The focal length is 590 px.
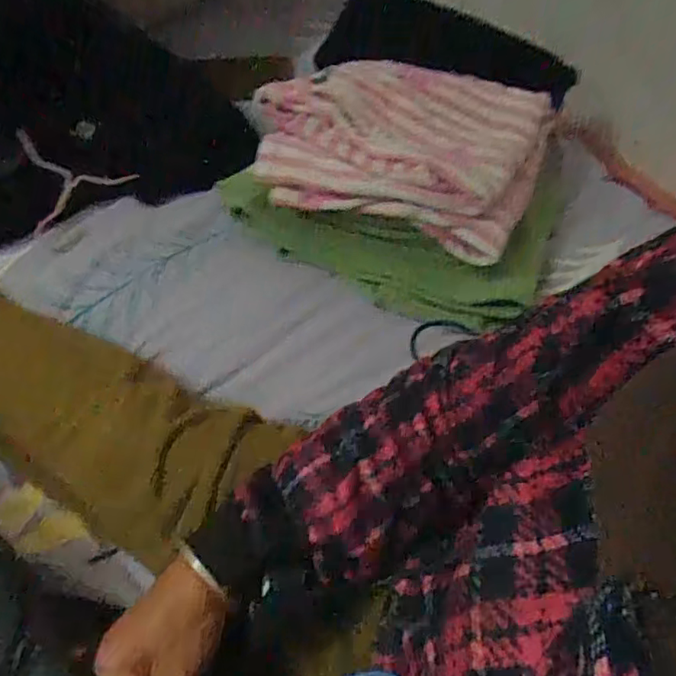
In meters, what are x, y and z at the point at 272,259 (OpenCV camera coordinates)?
(-0.077, -0.093, 0.692)

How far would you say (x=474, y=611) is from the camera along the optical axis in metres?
0.25

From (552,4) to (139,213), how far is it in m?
0.64

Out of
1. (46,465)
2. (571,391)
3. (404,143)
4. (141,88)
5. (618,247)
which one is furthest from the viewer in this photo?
(141,88)

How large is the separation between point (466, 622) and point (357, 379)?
36.2 centimetres

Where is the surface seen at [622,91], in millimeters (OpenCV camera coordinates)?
(437, -379, 901)

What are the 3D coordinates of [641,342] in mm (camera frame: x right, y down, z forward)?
(117, 2, 227)

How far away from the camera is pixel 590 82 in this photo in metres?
0.82

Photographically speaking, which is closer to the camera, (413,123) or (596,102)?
(413,123)

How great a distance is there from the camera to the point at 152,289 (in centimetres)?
68.0

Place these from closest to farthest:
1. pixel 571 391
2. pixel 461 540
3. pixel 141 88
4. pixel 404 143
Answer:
1. pixel 571 391
2. pixel 461 540
3. pixel 404 143
4. pixel 141 88

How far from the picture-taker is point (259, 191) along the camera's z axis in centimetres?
65.3

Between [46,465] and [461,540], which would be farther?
[46,465]

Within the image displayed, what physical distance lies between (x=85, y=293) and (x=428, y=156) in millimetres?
409

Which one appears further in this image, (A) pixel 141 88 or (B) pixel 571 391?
(A) pixel 141 88

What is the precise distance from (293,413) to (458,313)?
0.672 ft

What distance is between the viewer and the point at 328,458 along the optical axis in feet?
1.31

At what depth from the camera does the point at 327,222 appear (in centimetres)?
65.0

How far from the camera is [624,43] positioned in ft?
2.72

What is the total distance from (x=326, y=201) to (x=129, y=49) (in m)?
0.43

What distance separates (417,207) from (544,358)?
325 mm

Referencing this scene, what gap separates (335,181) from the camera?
0.61 metres

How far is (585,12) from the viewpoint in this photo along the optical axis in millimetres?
873
